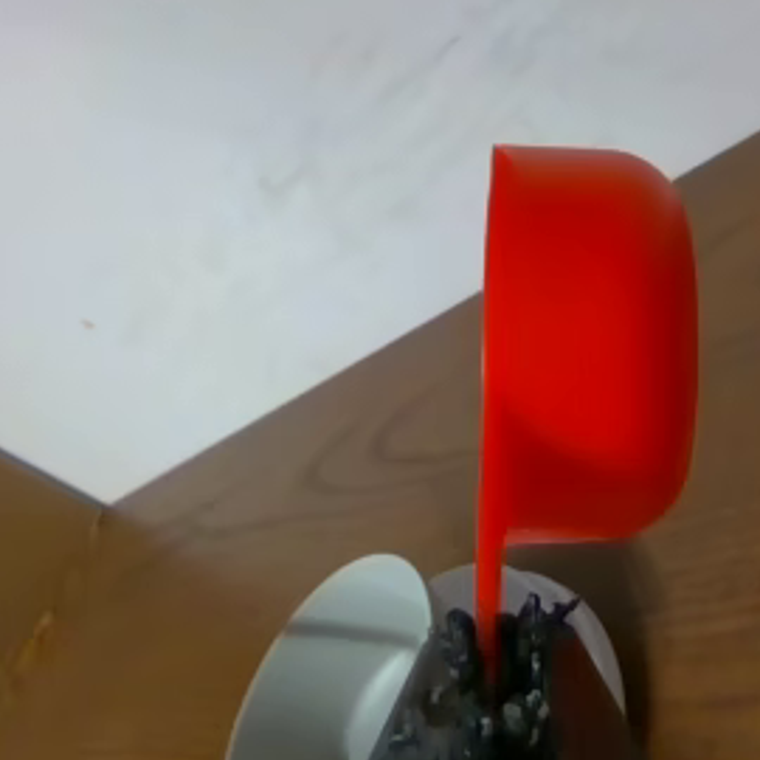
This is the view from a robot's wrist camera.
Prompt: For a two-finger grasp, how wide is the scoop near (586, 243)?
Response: 0.023 metres, roughly.

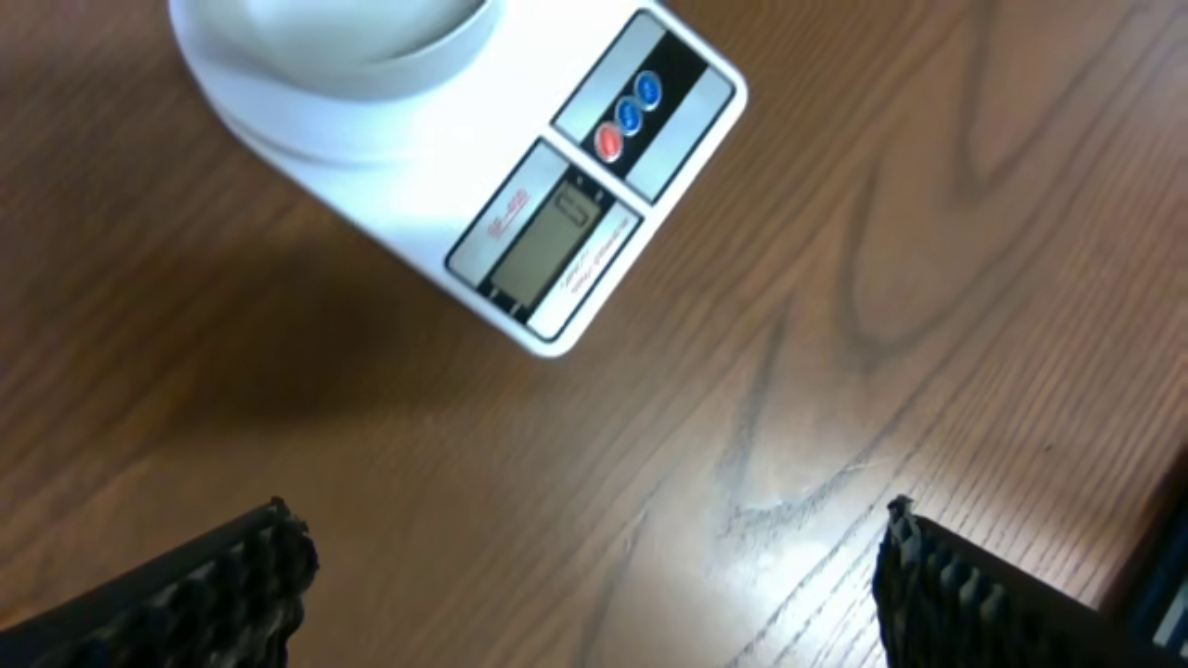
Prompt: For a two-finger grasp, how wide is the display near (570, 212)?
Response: 0.020 metres, roughly.

